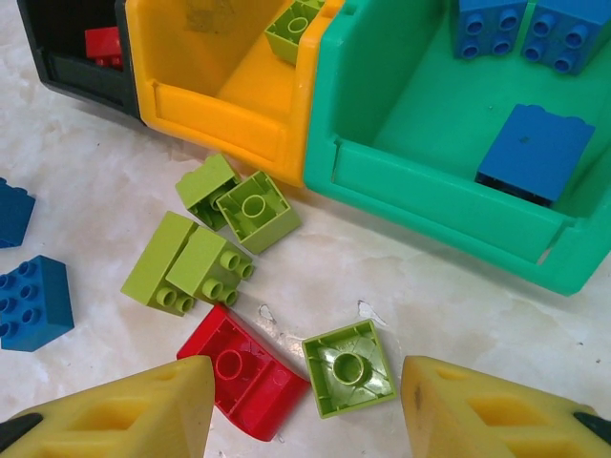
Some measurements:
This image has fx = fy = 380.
Operator: Suppose the green plastic bin at (408, 118) and a cup placed at the exact middle of the image trade positions. Which way does the green plastic bin at (408, 118) travel, right or left? Return JSON.
Robot: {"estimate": "left"}
Operator: If the green plastic bin at (408, 118) were pushed sideways toward the image's nearest edge, would it go left or right? Return JSON.
Robot: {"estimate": "right"}
